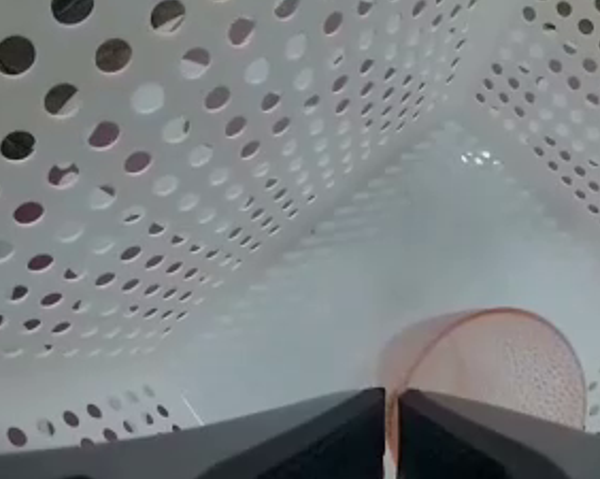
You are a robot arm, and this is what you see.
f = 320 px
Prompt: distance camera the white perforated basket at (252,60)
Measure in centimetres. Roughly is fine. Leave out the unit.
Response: 11

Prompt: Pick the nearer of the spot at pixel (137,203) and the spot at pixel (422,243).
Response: spot at pixel (137,203)

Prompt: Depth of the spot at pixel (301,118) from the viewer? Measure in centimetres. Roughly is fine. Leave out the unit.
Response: 14

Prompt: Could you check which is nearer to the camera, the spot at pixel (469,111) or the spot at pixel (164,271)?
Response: spot at pixel (164,271)

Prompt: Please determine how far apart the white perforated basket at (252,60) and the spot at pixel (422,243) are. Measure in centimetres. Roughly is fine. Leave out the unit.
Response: 16

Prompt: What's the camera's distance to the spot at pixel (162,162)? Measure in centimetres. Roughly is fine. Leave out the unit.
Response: 12

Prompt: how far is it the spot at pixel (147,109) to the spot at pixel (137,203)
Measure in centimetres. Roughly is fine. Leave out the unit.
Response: 4

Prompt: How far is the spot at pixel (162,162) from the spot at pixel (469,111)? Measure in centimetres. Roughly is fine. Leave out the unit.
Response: 21

